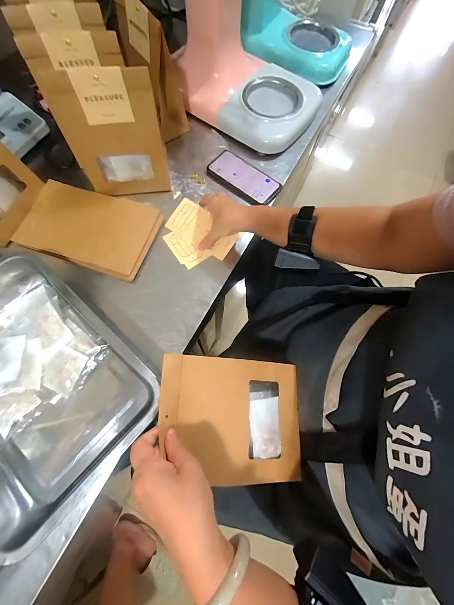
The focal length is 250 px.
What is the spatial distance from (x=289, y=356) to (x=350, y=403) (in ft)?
0.415

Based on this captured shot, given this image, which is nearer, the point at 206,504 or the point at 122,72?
the point at 206,504

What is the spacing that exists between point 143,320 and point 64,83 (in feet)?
1.216

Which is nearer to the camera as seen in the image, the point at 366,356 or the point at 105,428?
the point at 366,356

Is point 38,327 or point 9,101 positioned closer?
point 38,327

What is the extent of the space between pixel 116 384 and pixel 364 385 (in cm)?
36.3

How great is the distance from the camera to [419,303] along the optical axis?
0.736ft

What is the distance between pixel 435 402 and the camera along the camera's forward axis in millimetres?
183

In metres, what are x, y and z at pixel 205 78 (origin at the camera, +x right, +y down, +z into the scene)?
(-0.051, -0.541, 0.597)

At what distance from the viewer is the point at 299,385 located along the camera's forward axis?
13.85 inches

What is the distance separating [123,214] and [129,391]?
33.2cm

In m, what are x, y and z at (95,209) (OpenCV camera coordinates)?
(-0.258, -0.182, 0.486)

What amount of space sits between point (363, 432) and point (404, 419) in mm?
59

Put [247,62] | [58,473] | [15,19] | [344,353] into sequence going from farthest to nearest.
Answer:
[247,62] → [15,19] → [58,473] → [344,353]

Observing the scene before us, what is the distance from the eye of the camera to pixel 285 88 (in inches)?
23.81

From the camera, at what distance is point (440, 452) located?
6.77 inches

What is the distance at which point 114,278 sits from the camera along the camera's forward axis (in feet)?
1.509

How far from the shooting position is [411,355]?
0.212m

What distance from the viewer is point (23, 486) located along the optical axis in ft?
1.157

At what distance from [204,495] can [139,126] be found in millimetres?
531

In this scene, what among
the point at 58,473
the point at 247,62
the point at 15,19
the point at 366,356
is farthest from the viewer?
the point at 247,62

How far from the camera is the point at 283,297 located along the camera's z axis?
1.755ft

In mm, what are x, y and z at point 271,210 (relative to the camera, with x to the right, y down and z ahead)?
(70, -145, 390)
